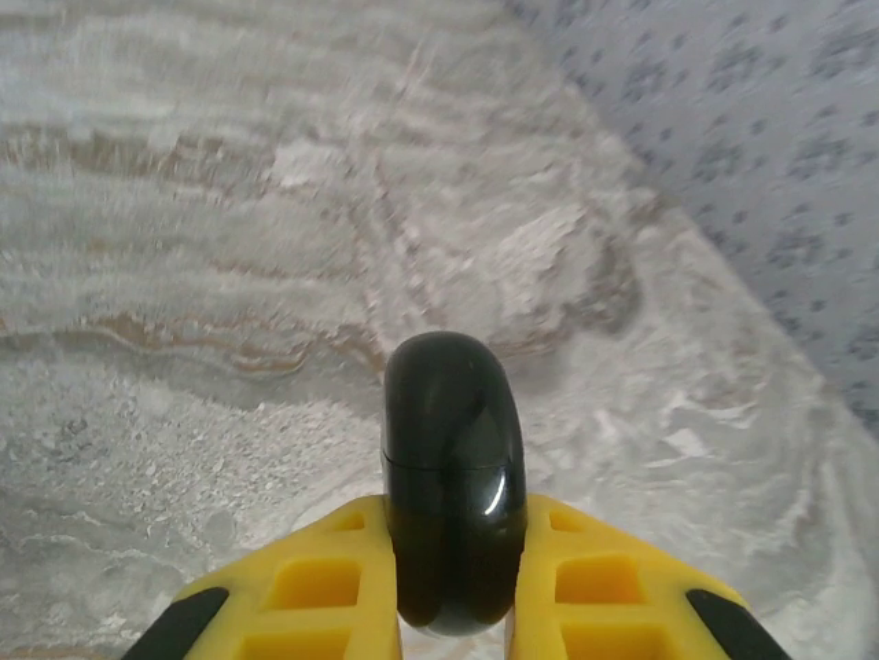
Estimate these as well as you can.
> Check whether the width of the closed black charging case is under 0.03 metres.
yes
> The closed black charging case, length end to end?
Measured end to end, the closed black charging case is approximately 0.045 metres.
> How far away from the viewer does the closed black charging case sit?
Along the camera's viewing axis, the closed black charging case is 0.071 metres out.
